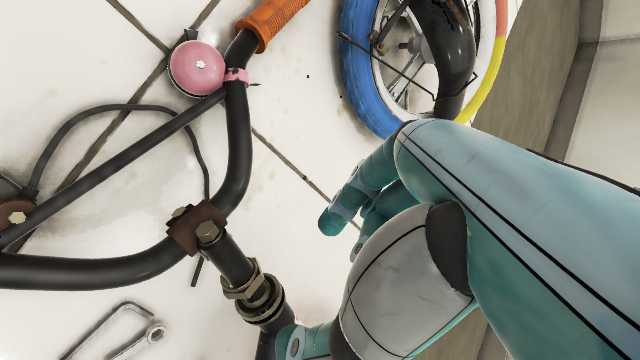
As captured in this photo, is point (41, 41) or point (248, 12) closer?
point (41, 41)

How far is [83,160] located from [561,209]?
27.4 centimetres

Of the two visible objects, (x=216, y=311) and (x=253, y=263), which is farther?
(x=216, y=311)

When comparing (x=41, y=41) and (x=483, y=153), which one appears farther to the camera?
(x=41, y=41)

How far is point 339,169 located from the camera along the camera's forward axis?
0.431 m

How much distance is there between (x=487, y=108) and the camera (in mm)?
830

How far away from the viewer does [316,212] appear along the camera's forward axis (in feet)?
1.351

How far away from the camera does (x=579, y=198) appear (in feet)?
0.206

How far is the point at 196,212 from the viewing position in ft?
0.722

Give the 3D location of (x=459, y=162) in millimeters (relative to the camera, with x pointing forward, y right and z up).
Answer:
(92, 41, 5)

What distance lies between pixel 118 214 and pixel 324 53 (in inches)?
10.87

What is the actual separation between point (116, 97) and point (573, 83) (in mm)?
2084

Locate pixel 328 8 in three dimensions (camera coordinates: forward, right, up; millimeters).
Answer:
(366, 10, 203)

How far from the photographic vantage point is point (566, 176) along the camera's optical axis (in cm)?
7.0

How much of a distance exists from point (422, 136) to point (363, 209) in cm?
9.1

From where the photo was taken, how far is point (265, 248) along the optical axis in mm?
359

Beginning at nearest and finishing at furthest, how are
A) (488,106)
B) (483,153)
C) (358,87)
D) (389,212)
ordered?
1. (483,153)
2. (389,212)
3. (358,87)
4. (488,106)

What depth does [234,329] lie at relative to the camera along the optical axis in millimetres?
347

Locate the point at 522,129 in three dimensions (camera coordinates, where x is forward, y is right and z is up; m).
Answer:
(1.147, 0.750, 0.187)

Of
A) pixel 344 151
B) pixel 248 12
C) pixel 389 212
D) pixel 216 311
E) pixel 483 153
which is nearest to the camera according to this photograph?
pixel 483 153

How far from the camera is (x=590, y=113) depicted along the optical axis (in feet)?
4.960

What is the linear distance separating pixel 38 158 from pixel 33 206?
0.145 ft

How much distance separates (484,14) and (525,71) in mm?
754
